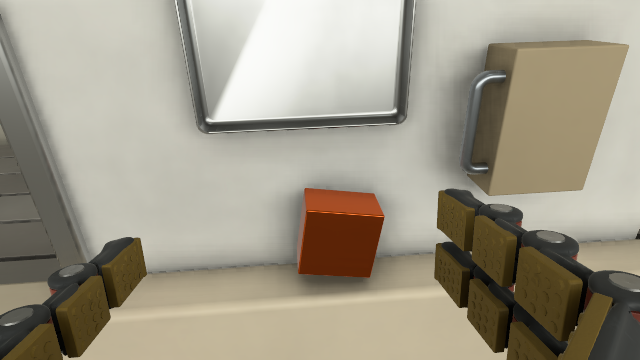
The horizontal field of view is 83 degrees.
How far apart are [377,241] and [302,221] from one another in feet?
0.265

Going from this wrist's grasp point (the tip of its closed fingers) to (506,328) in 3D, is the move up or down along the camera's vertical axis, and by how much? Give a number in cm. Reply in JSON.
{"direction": "down", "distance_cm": 2.1}

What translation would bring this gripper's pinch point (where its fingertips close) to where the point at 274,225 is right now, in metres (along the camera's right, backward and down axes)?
(-0.040, -0.250, 0.023)

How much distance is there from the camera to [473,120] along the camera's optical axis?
33.6 cm

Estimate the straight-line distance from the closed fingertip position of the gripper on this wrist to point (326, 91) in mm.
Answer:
219

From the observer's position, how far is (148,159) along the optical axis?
1.213 ft

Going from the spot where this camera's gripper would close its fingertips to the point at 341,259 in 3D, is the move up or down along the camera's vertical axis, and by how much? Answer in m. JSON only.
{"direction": "down", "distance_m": 0.054}

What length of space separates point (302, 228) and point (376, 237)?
3.03 inches

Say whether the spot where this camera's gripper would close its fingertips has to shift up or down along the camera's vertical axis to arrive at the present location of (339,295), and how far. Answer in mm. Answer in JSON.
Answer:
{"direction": "down", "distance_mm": 93}

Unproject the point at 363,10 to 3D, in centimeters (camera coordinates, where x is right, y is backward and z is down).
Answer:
(3.9, -32.3, -15.1)

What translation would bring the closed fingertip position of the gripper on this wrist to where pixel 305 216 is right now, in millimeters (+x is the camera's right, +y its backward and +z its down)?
(-2, -191, 7)

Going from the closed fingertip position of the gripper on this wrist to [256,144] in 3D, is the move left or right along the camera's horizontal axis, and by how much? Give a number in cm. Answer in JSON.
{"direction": "left", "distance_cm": 5.3}

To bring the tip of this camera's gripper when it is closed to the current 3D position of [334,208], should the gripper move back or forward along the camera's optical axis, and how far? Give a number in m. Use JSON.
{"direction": "forward", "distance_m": 0.197}

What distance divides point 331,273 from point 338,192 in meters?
0.087

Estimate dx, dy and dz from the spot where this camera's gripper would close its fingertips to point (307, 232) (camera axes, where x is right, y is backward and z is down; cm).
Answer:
(-0.1, -19.8, 2.3)

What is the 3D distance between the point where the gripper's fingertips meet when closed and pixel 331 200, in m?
0.213

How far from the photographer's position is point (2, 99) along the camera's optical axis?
323 mm

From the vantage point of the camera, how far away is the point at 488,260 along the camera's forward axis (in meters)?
0.124

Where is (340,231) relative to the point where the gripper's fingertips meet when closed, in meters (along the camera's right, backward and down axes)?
(0.033, -0.200, 0.023)

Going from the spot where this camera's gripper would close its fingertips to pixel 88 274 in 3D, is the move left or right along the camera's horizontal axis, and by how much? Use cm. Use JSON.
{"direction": "left", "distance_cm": 7.0}
